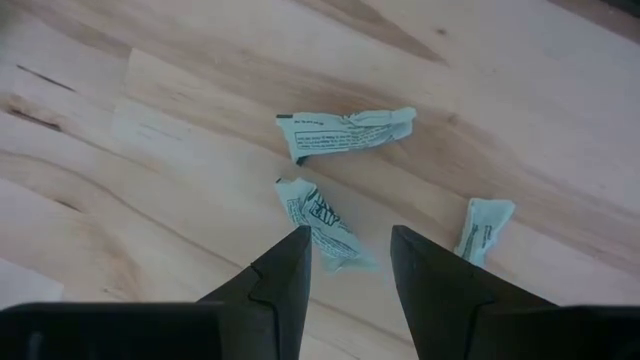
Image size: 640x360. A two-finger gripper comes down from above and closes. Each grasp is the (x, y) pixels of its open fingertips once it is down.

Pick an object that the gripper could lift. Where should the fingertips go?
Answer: [[341, 85], [356, 172]]

